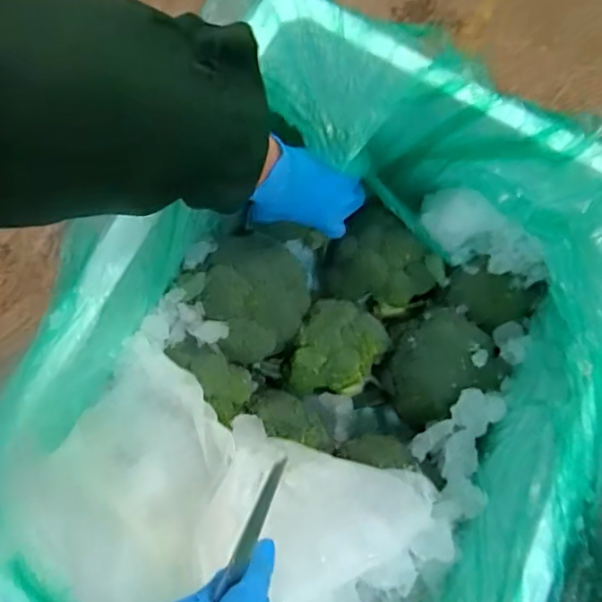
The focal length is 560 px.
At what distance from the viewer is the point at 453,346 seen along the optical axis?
556mm

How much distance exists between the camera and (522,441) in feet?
1.605

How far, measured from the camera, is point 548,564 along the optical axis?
15.85 inches

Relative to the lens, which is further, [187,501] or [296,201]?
[296,201]

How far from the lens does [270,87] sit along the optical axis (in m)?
0.461

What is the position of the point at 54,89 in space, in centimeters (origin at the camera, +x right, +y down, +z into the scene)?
(-11.8, -10.2, 27.0)

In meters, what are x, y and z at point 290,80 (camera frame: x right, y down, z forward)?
(-0.009, -0.183, 0.468)

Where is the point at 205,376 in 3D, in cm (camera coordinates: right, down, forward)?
(-9.2, 7.3, 54.6)

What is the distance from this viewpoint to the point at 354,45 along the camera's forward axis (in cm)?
48.9

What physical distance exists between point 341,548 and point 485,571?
11.4 centimetres

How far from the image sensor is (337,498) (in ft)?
1.592

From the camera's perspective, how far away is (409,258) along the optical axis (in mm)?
585

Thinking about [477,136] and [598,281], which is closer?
[598,281]

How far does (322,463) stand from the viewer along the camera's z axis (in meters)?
0.524

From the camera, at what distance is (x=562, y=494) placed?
40.2 centimetres

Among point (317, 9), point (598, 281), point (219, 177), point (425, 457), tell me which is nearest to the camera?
point (219, 177)

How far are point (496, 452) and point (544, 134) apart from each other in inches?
11.29

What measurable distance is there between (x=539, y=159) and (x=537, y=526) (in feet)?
0.976

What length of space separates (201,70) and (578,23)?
1.217m

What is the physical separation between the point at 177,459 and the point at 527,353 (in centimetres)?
34.9

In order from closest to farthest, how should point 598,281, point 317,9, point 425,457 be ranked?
point 598,281
point 317,9
point 425,457

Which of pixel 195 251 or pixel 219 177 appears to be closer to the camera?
pixel 219 177

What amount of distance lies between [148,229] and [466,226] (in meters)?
0.313
